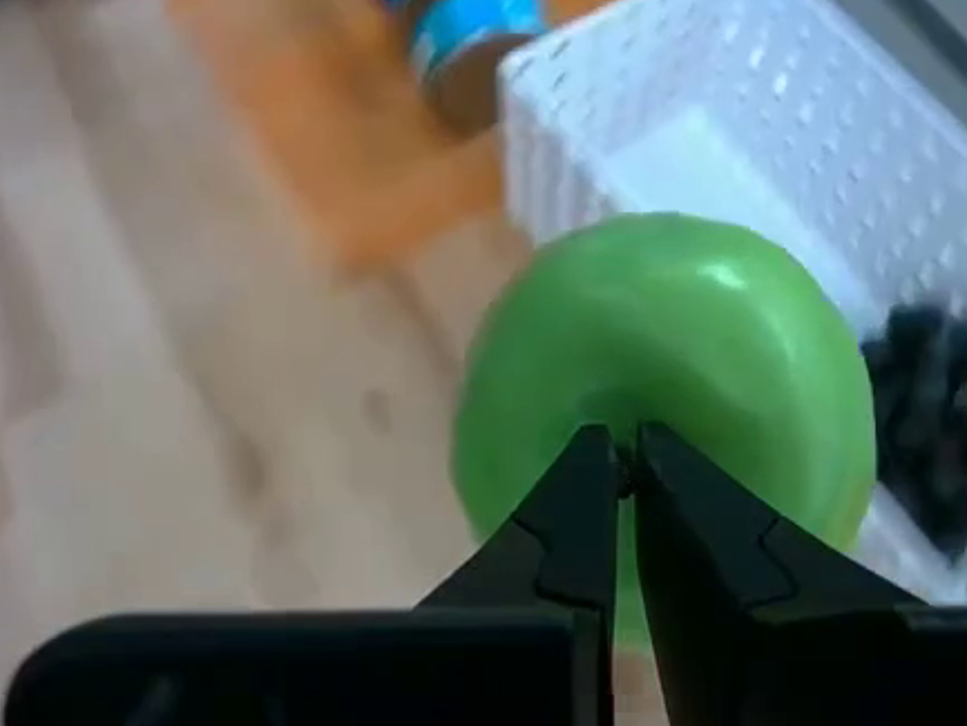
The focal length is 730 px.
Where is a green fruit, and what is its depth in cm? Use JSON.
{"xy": [664, 322], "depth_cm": 11.2}
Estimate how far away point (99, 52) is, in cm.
44.7
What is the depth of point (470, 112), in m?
0.393
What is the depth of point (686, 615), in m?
0.075
